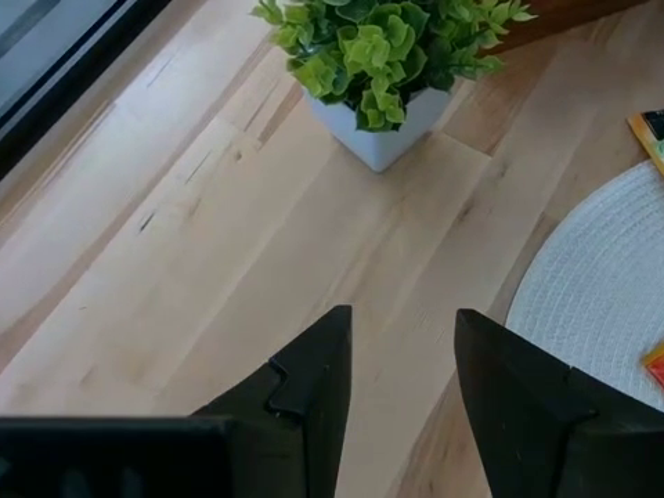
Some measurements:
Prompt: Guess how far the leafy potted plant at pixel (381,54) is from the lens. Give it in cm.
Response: Approximately 17.0 centimetres.

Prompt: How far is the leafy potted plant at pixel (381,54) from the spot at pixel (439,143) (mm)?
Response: Approximately 134 millimetres.

